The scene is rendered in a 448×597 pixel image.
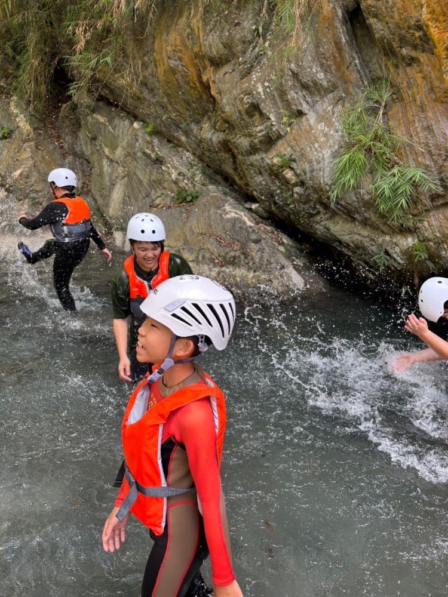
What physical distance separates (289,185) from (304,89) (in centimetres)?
124

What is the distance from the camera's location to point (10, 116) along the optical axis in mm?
9898

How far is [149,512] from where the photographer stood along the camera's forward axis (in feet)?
6.95

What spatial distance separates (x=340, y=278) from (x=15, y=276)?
4874 mm

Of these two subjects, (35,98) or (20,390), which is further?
(35,98)

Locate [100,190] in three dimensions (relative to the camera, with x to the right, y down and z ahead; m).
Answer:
(-2.28, -1.99, 9.52)

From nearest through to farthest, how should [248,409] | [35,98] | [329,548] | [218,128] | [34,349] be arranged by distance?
1. [329,548]
2. [248,409]
3. [34,349]
4. [218,128]
5. [35,98]

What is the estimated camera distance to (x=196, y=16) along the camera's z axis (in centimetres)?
764

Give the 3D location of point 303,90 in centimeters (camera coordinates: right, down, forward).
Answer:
(102, -269, 670)

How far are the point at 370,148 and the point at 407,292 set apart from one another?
1.91 m

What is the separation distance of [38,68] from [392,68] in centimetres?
676

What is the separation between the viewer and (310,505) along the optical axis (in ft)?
12.7

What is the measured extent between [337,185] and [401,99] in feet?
3.97

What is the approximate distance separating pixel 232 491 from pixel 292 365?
2.00m

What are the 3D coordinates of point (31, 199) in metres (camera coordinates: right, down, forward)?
(-3.49, -1.81, 9.41)

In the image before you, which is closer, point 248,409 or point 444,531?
point 444,531

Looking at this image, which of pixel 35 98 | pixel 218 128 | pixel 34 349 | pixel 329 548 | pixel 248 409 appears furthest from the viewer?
pixel 35 98

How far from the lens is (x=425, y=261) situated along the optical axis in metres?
6.33

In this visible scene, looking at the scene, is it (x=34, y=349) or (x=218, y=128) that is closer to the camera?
(x=34, y=349)

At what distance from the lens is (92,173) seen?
970cm

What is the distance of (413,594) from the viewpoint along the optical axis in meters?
3.18

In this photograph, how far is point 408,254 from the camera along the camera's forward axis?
21.0ft

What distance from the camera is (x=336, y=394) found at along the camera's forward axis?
17.1 feet
